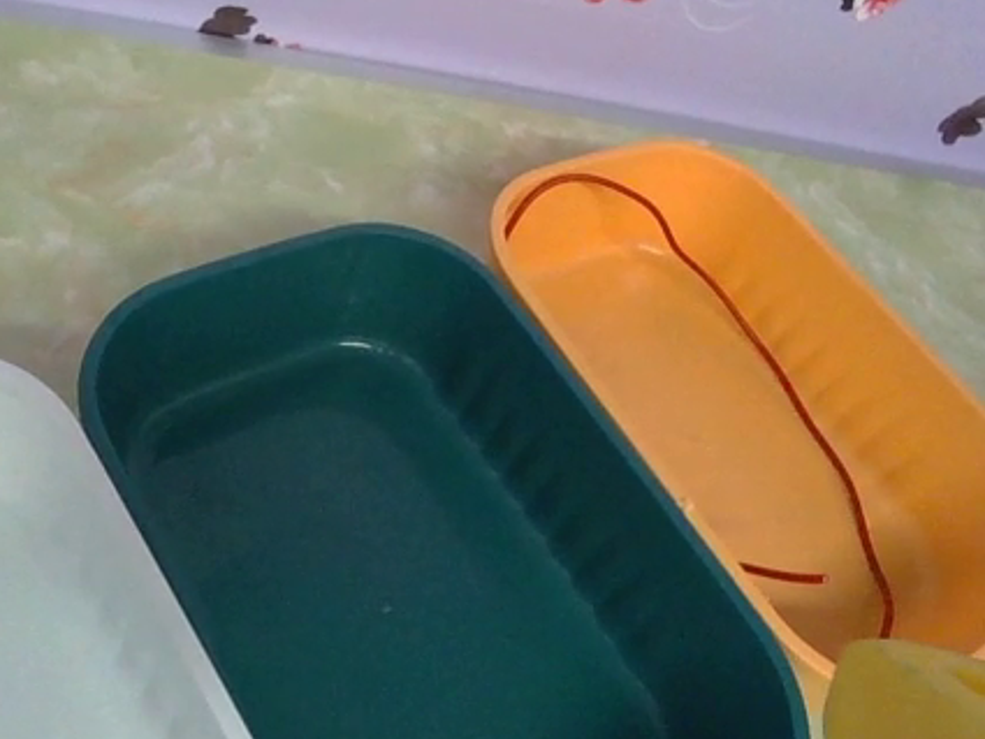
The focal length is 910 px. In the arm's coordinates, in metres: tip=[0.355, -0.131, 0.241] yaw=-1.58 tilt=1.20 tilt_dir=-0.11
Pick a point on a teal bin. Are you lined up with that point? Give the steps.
Teal bin: pixel (506, 686)
Going straight down, the gripper lands: below the image
Error right in the image ≈ 0.103 m
Error up in the image ≈ 0.071 m
Image right, in the arm's axes = (cos(yaw), sin(yaw)) = (cos(-1.58), sin(-1.58)) = (-0.009, -1.000)
Image up, in the arm's axes = (-sin(yaw), cos(yaw)) = (1.000, -0.009)
Move = error right * image right + error up * image up = 0.103 * (-0.009, -1.000) + 0.071 * (1.000, -0.009) = (0.070, -0.104) m
New position = tip + move = (0.355, -0.131) + (0.070, -0.104) = (0.425, -0.235) m
Length of the move = sqrt(0.070^2 + (-0.104)^2) = 0.125 m
Lined up (within 0.02 m)? 0.125 >= 0.02, so no
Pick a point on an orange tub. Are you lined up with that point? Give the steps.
Orange tub: pixel (851, 483)
Going straight down, the gripper lands: below the image
Error right in the image ≈ 0.275 m
Error up in the image ≈ 0.176 m
Image right, in the arm's axes = (cos(yaw), sin(yaw)) = (cos(-1.58), sin(-1.58)) = (-0.009, -1.000)
Image up, in the arm's axes = (-sin(yaw), cos(yaw)) = (1.000, -0.009)
Move = error right * image right + error up * image up = 0.275 * (-0.009, -1.000) + 0.176 * (1.000, -0.009) = (0.174, -0.277) m
New position = tip + move = (0.355, -0.131) + (0.174, -0.277) = (0.529, -0.408) m
Length of the move = sqrt(0.174^2 + (-0.277)^2) = 0.327 m
Lined up (within 0.02 m)? 0.327 >= 0.02, so no
